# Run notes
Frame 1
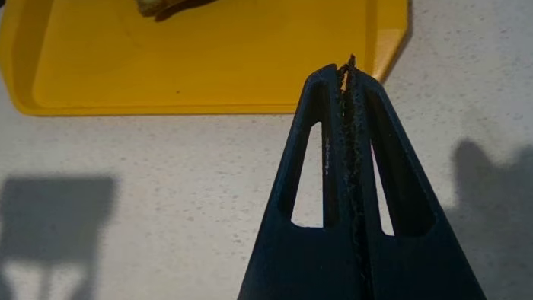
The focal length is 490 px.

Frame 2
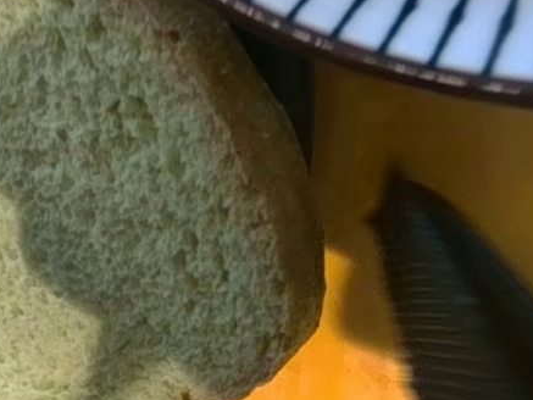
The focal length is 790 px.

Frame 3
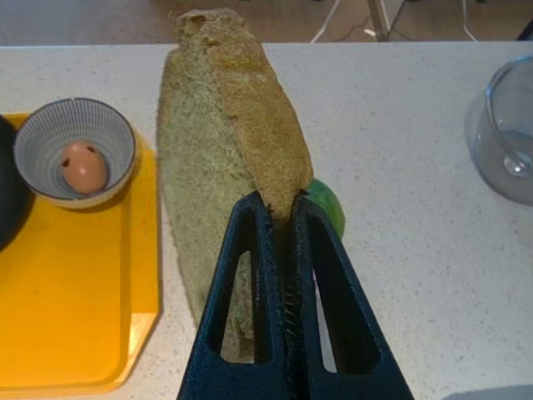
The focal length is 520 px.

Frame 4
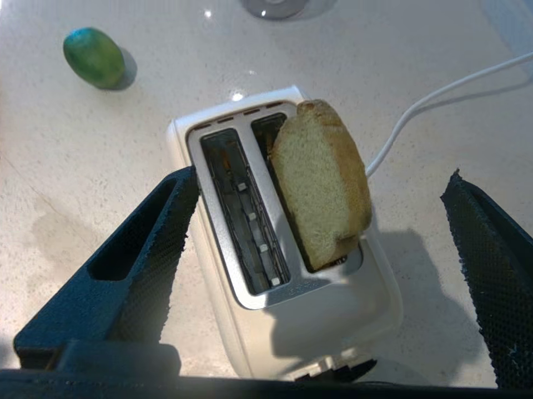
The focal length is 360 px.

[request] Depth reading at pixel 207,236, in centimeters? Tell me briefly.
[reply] Around 25.3 cm.
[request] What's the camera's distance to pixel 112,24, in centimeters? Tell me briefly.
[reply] Roughly 53.6 cm.
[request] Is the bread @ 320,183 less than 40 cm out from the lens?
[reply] yes
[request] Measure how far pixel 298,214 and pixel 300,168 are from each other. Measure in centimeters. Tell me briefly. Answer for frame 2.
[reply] roughly 0.8 cm
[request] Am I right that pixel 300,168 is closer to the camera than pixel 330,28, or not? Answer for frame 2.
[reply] no
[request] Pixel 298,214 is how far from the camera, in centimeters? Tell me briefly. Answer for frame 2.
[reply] Maybe 11.6 cm.
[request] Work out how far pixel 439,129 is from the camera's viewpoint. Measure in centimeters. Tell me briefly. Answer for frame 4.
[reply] About 46.8 cm from the camera.
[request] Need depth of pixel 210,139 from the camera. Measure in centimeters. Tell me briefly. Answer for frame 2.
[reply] The depth is 10.9 cm.
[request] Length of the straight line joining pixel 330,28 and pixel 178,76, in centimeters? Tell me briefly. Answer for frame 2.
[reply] Around 4.3 cm.
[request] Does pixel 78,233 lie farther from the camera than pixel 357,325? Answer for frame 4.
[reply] yes
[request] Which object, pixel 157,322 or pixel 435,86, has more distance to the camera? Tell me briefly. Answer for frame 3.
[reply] Pixel 435,86, by depth.
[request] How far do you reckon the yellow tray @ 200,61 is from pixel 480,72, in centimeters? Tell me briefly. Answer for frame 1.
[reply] It comes to 26.0 cm.
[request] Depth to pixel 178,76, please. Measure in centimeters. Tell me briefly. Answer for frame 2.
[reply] I'd say 10.9 cm.
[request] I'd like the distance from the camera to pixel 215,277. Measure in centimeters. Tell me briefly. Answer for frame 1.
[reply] About 43.0 cm.
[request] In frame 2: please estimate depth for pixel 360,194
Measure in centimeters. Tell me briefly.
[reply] Its depth is about 13.9 cm.
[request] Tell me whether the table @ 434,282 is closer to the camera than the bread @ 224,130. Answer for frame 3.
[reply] no
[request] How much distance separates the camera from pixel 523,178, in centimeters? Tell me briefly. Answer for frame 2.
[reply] Looks like 13.0 cm.
